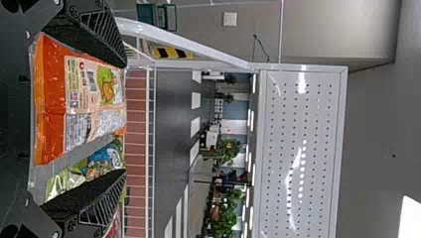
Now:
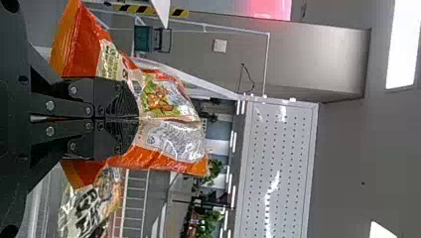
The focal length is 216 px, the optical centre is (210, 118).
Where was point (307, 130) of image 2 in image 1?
[334, 99]
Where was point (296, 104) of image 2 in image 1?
[319, 69]
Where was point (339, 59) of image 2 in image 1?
[364, 20]
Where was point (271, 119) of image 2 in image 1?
[290, 89]
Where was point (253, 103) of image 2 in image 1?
[267, 71]
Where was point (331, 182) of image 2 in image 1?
[356, 157]
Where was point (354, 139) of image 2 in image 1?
[383, 109]
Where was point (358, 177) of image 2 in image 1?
[388, 149]
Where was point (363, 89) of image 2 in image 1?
[394, 53]
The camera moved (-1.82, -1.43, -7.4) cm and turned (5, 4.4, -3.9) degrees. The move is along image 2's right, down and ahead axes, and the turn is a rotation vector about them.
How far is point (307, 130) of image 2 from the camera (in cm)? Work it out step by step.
Match in image 1: (334, 99)
Lens distortion: small
Without the rotation = (334, 99) rotated by (-5, -4.4, 3.9) degrees = (313, 126)
Disparity in x = 313 − 307 = 6 px, too small to triangulate
Estimated depth ≈ 58.1 cm
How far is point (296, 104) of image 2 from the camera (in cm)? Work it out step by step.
Match in image 1: (319, 69)
Lens distortion: small
Without the rotation = (319, 69) rotated by (-5, -4.4, 3.9) degrees = (300, 96)
Disparity in y = 96 − 104 = -8 px, too small to triangulate
Estimated depth ≈ 58.1 cm
